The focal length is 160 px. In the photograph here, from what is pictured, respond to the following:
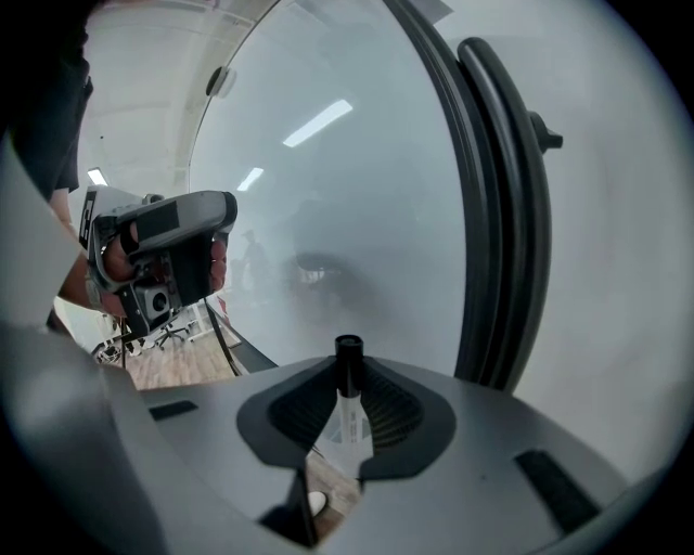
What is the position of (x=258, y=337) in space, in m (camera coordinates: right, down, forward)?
(-0.210, 0.145, 0.346)

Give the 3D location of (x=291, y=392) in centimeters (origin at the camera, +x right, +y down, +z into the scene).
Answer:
(-2.5, 5.2, 6.1)

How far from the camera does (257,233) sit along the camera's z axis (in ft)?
0.76

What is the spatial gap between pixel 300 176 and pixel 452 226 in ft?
0.48

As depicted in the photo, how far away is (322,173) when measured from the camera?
0.13 meters

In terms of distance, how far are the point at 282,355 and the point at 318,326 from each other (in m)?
0.16

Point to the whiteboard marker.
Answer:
[345,403]

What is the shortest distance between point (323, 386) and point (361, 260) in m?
0.10

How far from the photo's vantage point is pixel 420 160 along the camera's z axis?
0.285 ft

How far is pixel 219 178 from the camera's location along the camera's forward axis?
1.011 feet

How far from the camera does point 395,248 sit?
11.6cm

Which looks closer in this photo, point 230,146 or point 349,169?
point 349,169

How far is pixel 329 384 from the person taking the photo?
0.10m

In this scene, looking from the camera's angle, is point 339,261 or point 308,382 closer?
point 308,382

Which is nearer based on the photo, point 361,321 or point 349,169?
point 349,169

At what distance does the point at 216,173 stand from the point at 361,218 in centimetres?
46.6

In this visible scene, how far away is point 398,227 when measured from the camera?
0.11m

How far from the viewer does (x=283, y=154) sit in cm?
15.7
